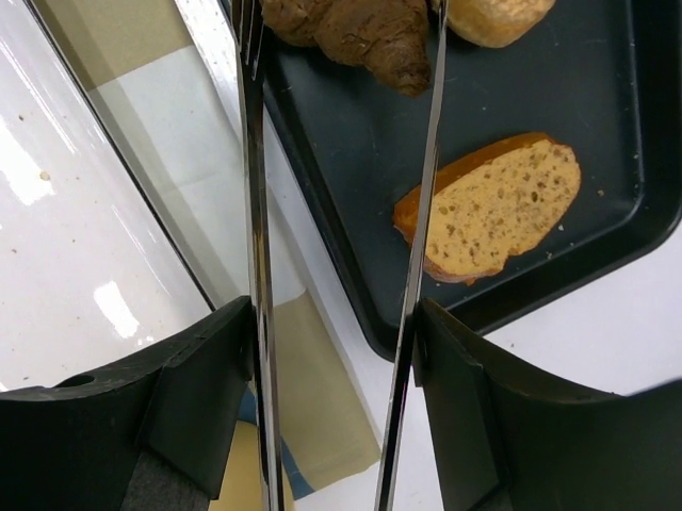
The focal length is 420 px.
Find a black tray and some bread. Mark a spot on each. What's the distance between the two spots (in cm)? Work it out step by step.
Black tray: at (593, 80), depth: about 25.7 cm
Bread: at (503, 196), depth: about 24.4 cm
Difference across the image: about 9.6 cm
Depth difference = 25.7 - 24.4 = 1.3 cm
Total distance = sqrt(difference across the image^2 + depth difference^2) = sqrt(9.6^2 + 1.3^2) = 9.7 cm
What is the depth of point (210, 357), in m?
0.10
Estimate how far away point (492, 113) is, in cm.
24.8
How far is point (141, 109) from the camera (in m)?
0.19
